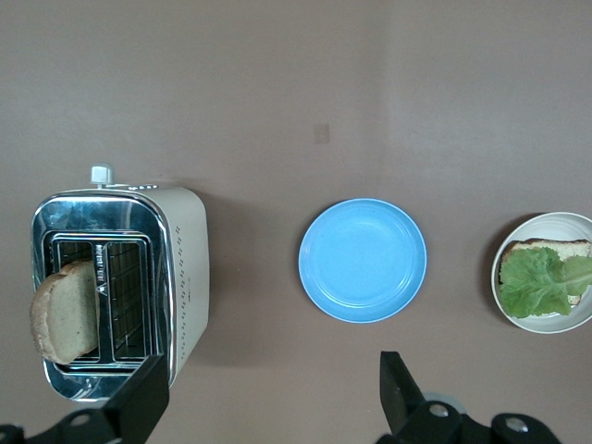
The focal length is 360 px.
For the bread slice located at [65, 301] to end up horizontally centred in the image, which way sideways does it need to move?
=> right
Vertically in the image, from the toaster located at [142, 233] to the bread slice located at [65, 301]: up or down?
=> down
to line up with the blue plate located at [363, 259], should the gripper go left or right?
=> right
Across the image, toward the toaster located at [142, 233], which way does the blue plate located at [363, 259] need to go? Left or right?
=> left
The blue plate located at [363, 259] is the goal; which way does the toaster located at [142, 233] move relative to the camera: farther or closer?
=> farther
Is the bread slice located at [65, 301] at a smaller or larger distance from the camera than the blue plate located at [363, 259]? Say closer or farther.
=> closer
